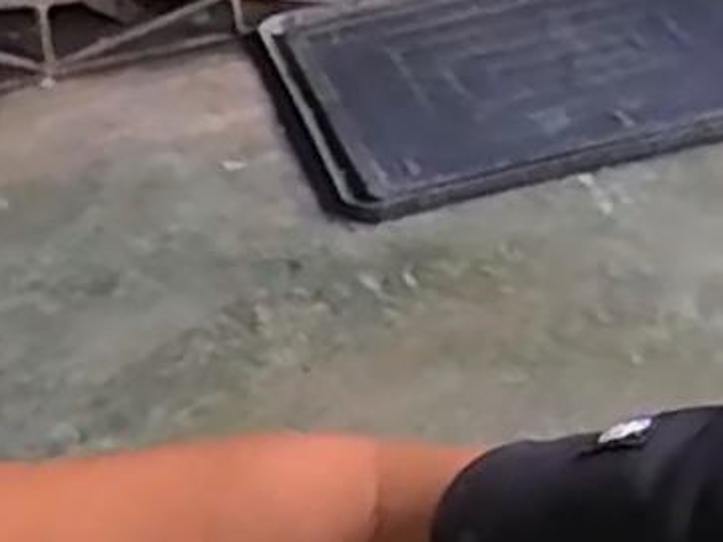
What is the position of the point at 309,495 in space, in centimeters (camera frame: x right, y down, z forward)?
(-1.5, 6.6, 42.3)

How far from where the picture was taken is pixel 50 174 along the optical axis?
5.671ft

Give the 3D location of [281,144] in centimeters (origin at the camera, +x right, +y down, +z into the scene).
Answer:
(-9.6, -15.3, 172.5)

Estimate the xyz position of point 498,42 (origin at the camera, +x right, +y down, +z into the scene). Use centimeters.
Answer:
(18.3, -30.4, 188.5)

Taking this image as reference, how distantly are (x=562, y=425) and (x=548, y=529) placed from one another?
952 millimetres

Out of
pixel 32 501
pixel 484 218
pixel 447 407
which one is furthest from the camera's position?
pixel 484 218

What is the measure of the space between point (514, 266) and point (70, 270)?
48.3 centimetres

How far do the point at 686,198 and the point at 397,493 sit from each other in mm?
1253

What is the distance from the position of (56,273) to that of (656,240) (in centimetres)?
65.1

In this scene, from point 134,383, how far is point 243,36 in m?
0.700

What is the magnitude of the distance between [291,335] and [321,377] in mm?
104

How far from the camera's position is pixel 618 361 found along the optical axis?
136.3 centimetres

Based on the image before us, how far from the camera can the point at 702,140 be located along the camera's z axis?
66.80 inches

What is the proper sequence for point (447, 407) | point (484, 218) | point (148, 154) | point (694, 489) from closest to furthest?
point (694, 489) < point (447, 407) < point (484, 218) < point (148, 154)

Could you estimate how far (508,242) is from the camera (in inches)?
60.74

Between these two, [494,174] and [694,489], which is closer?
[694,489]

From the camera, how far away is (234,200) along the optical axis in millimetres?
1643

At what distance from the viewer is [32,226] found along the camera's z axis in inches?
64.42

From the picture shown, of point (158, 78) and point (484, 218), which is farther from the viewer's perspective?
point (158, 78)

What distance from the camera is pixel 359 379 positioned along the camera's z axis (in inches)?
54.45

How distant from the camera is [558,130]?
1725mm

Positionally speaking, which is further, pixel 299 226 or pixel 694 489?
pixel 299 226

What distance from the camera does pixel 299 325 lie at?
4.867ft
